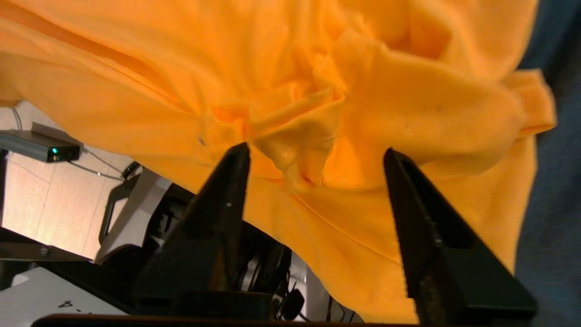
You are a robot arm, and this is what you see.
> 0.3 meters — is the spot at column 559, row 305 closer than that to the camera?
yes
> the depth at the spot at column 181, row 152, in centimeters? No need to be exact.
21 centimeters
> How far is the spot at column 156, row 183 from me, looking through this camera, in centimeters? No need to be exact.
62 centimeters
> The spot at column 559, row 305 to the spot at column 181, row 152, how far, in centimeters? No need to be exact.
25 centimeters
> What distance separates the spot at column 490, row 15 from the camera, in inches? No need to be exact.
5 inches
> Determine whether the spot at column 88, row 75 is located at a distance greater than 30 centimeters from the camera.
no
